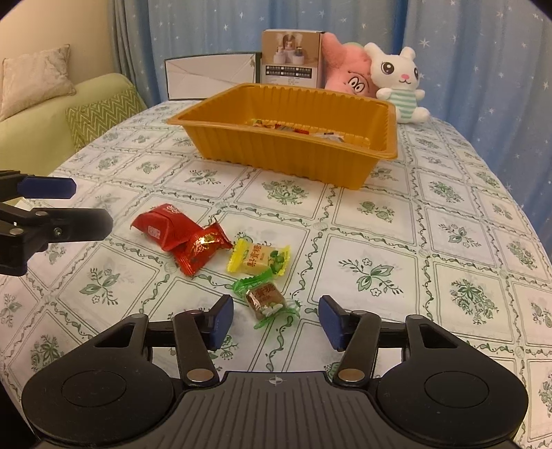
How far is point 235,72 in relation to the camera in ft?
1.697

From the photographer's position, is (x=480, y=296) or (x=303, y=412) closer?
(x=303, y=412)

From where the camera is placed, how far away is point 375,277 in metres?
0.191

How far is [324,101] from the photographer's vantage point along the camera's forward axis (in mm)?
375

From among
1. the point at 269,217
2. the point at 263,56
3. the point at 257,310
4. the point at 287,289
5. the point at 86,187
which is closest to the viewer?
the point at 257,310

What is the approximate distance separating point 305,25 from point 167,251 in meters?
0.860

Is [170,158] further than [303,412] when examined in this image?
Yes

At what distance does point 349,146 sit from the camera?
22.2 cm

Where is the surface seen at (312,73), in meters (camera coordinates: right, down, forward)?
(0.084, -0.370, 0.489)

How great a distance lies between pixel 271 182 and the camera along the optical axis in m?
0.289

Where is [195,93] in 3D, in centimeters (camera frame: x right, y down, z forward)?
(-21.0, -38.3, 57.9)

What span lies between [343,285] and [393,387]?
13.9 centimetres

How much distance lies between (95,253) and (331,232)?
228 millimetres

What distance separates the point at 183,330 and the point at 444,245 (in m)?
0.243

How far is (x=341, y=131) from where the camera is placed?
0.392 m

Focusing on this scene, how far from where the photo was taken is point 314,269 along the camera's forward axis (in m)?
0.198

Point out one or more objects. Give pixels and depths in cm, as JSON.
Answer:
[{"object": "green-wrapped brown candy", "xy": [267, 300], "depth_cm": 16.2}, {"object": "orange tray", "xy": [276, 152], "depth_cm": 27.5}, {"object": "large red packet", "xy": [162, 228], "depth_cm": 20.2}, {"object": "yellow candy", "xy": [258, 259], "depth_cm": 19.1}, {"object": "small red candy", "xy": [201, 249], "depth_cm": 19.4}]

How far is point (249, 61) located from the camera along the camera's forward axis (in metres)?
0.489
